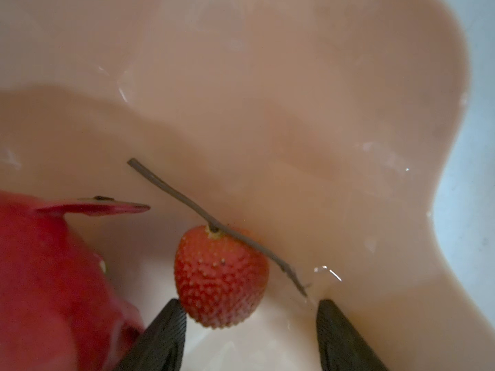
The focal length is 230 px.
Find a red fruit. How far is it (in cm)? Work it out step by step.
Pixel: (222, 269)
Edge pixels: (175, 260), (259, 302)
Span in pixels = √((259 - 175)² + (302 - 260)²) = 94 px
Real span ≈ 4.0 cm
Depth = focal length × real span / span in pixels = 230 × 4.0 / 94 = 9.8 cm
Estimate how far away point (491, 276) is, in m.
0.115
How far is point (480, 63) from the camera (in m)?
0.104
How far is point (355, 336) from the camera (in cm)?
7.2
